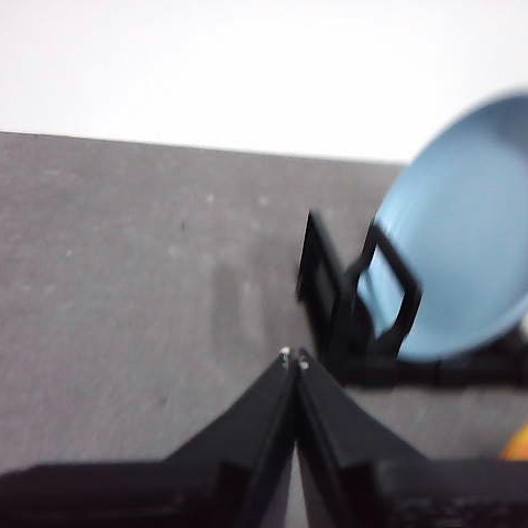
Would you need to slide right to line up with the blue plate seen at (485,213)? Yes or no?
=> yes
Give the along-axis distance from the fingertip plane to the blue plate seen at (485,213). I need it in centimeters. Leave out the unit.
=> 24.6
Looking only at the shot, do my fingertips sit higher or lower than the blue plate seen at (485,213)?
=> lower
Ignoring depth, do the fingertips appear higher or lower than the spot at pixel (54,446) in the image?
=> higher
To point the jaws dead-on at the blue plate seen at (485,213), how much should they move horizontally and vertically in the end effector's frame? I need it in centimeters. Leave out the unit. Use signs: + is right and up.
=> (14.2, -2.3)
